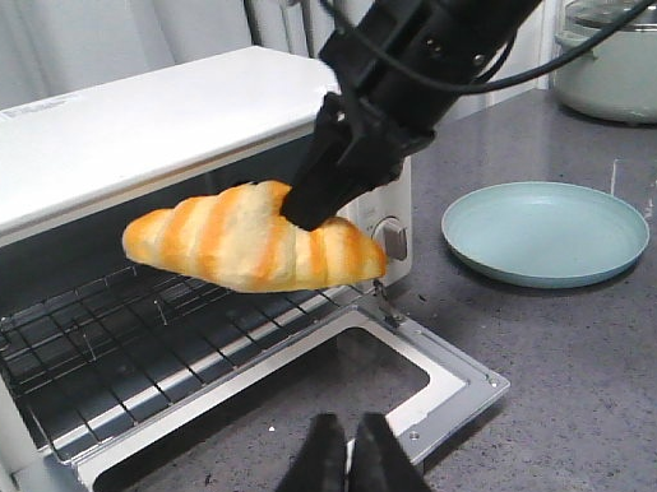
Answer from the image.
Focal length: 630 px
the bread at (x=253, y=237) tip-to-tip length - 15 centimeters
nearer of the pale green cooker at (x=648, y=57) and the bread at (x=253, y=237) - the bread
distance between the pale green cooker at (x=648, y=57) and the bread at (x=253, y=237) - 69 centimeters
